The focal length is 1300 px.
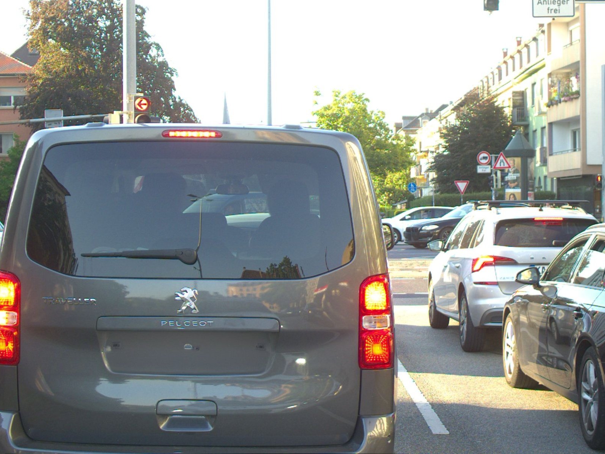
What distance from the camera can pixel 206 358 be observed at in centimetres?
557

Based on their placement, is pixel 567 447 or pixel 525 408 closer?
pixel 567 447

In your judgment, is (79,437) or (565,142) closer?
(79,437)

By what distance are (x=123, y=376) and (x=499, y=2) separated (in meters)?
17.7

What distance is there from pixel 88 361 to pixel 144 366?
24 centimetres

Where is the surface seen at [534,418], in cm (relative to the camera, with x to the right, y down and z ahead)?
(171, 140, 957)

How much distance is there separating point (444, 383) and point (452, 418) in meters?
1.87

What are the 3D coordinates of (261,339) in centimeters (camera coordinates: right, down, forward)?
(-17, 47, 550)

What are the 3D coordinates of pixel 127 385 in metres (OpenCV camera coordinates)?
(-0.75, 0.67, 5.51)

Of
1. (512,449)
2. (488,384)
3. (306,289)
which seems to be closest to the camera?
(306,289)

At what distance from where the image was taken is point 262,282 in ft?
18.1

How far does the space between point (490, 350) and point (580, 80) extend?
61949mm

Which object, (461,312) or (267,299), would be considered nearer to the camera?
(267,299)

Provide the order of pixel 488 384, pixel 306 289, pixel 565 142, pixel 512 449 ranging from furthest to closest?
1. pixel 565 142
2. pixel 488 384
3. pixel 512 449
4. pixel 306 289

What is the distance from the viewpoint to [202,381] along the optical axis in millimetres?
5503

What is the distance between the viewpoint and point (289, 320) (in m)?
5.46

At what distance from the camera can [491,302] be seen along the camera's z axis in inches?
519

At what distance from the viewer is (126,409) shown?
5469mm

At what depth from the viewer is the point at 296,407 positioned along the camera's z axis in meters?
5.52

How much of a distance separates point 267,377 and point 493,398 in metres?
5.65

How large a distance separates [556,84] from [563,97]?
5822 mm

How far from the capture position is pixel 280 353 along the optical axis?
551 cm

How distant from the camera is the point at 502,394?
10804 mm
